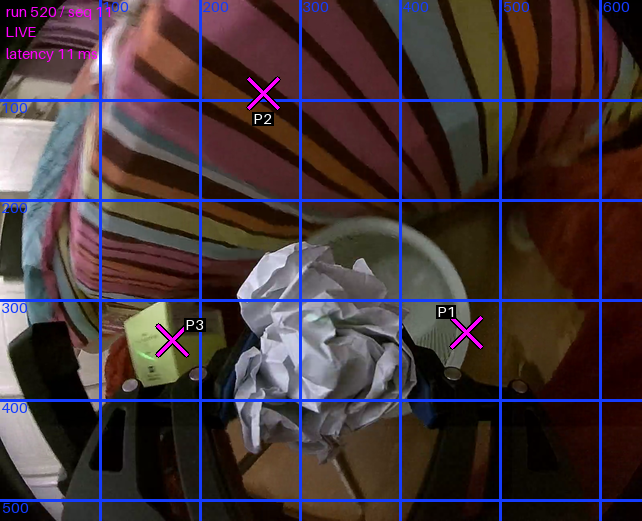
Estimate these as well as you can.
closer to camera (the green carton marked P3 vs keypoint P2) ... Keypoint P2
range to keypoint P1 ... 21.2cm
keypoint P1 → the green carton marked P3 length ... 25.4cm
